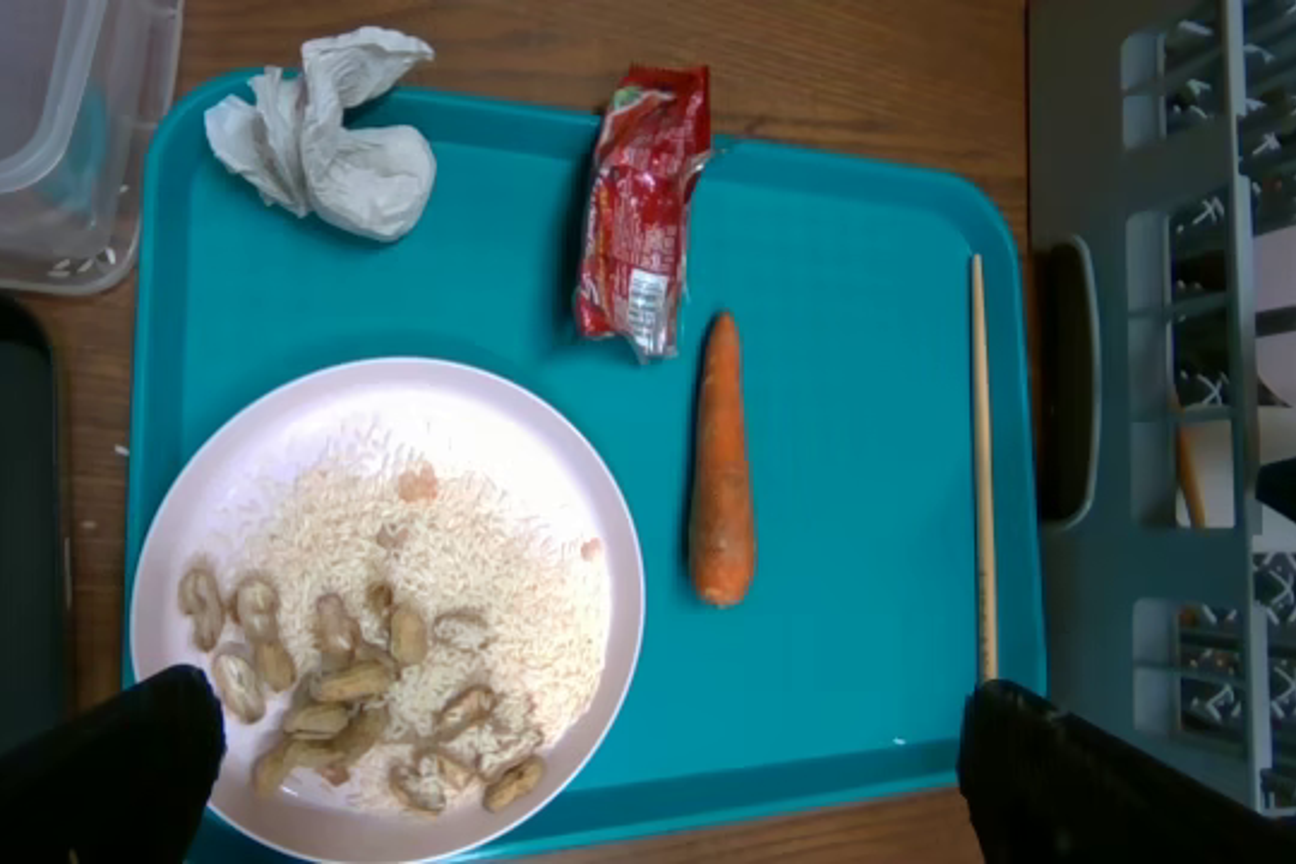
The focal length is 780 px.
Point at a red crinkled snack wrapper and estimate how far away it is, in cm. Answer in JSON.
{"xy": [656, 135], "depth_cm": 33.7}
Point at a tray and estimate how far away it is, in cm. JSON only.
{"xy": [800, 687], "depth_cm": 36.3}
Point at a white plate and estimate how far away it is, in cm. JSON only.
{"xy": [454, 411], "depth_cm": 31.0}
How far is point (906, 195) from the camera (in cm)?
40.5
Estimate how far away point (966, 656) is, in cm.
39.5
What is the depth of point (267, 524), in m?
0.290
